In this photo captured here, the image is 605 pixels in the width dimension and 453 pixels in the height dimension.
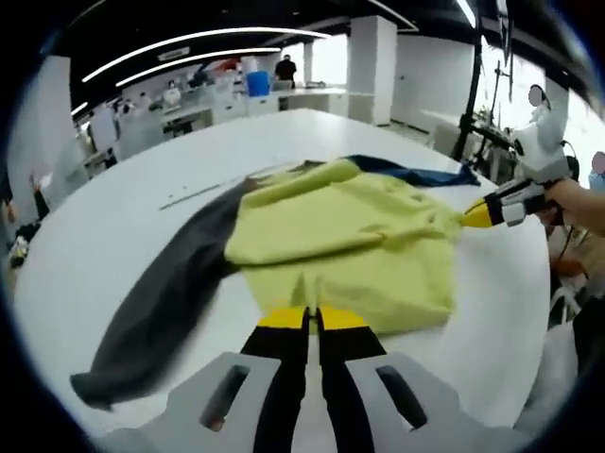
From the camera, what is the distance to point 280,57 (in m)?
4.750

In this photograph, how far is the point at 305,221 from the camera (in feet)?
0.832

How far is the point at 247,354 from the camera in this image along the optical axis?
2.56 inches

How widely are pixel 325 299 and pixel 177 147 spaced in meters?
0.698

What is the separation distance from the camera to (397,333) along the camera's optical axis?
0.146 metres

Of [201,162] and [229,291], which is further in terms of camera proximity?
[201,162]

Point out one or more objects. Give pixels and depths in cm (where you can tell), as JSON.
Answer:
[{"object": "round white tabletop", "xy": [113, 226]}, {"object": "crumpled yellow-green knit garment", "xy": [345, 242], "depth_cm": 21.3}, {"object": "long dark grey sleeve", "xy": [161, 302], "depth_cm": 14.7}, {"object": "long navy blue sleeve", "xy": [415, 174], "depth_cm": 33.5}]

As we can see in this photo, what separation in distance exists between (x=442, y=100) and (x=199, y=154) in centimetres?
470.6

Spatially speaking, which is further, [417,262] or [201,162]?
[201,162]

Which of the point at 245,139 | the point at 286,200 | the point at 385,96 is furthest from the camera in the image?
the point at 385,96

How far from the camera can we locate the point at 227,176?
36.4 cm

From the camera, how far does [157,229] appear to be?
9.60 inches

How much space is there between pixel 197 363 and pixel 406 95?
17.371ft

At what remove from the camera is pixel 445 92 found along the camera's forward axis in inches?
112.62

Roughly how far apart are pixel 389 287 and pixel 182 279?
0.205 metres

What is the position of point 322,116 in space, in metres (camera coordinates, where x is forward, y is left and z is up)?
(0.804, -0.055, 0.467)

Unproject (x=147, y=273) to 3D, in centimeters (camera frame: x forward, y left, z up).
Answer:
(18.0, 19.9, -6.3)

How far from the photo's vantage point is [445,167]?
433mm
